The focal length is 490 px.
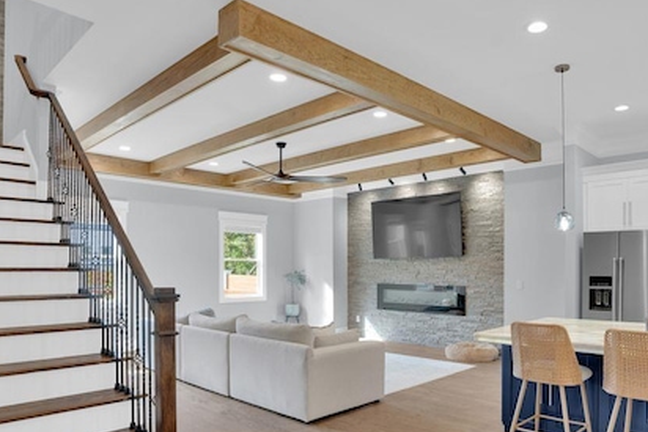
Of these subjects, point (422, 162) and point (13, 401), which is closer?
point (13, 401)

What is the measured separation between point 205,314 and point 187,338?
641mm

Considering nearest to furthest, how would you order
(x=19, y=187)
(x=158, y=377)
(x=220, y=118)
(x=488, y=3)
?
(x=158, y=377) < (x=488, y=3) < (x=19, y=187) < (x=220, y=118)

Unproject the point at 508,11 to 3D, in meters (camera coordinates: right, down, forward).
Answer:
(1.19, -1.30, 3.17)

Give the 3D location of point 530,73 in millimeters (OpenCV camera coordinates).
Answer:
(1746, -1190, 4093)

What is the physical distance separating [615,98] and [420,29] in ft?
8.12

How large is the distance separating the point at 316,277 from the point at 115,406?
264 inches

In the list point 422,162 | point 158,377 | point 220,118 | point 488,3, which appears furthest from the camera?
point 422,162

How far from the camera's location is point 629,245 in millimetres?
5266

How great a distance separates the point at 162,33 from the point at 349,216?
6138 millimetres

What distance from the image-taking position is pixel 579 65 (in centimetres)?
391

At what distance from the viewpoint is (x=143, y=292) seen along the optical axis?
8.96 ft

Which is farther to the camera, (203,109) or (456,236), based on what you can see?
(456,236)

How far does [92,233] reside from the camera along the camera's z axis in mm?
3830

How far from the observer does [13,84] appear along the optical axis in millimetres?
5468

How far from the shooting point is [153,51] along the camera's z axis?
4.02 m

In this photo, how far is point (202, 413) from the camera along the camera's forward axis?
174 inches

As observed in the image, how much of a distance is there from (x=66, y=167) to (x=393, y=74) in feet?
9.28

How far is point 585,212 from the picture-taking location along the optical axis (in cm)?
586

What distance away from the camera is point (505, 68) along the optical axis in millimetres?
4013

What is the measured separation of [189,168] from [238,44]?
544 cm

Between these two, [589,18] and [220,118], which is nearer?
[589,18]

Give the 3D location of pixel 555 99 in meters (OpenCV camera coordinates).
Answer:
(2.27, -1.12, 4.71)
